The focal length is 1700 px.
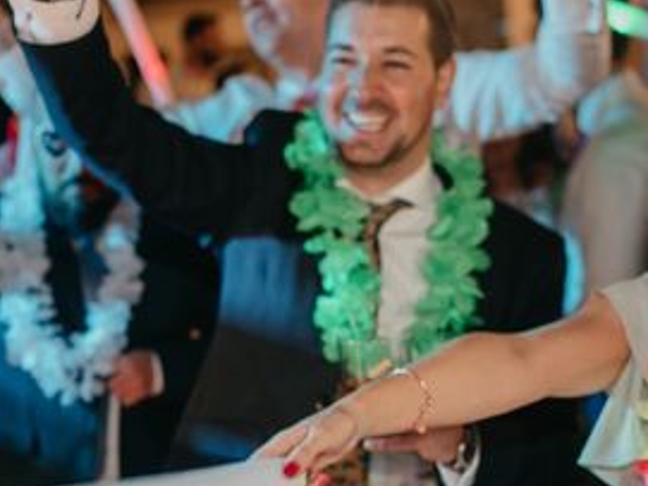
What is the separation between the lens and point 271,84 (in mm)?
4577

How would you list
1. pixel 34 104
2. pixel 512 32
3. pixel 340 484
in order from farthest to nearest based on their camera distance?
1. pixel 512 32
2. pixel 34 104
3. pixel 340 484

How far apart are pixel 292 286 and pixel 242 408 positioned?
22cm

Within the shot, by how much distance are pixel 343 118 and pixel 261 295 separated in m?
0.32

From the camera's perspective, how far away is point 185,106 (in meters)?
4.48

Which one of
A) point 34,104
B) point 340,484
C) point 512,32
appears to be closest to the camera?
point 340,484

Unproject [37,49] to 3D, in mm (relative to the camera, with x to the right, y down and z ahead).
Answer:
(-432, -291, 2603)

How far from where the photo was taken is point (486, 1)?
10079 millimetres

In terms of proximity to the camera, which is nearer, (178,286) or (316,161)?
(316,161)

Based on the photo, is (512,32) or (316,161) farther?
(512,32)

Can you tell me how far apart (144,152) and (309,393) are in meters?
0.47

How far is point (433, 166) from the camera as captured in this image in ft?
9.80

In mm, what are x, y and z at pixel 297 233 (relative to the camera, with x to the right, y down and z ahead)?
(-44, -16, 2840)

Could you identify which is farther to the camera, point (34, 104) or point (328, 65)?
point (34, 104)

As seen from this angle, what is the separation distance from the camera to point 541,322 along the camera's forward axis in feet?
9.45

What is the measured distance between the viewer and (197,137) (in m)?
2.91

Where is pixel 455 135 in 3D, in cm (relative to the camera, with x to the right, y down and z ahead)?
(31, -25, 402)

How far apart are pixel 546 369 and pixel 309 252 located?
64 cm

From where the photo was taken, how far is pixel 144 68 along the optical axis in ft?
14.4

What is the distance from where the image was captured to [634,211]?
4.33 meters

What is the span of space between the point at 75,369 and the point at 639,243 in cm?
152

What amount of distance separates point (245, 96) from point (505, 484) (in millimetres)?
1968

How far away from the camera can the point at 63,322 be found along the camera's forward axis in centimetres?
369
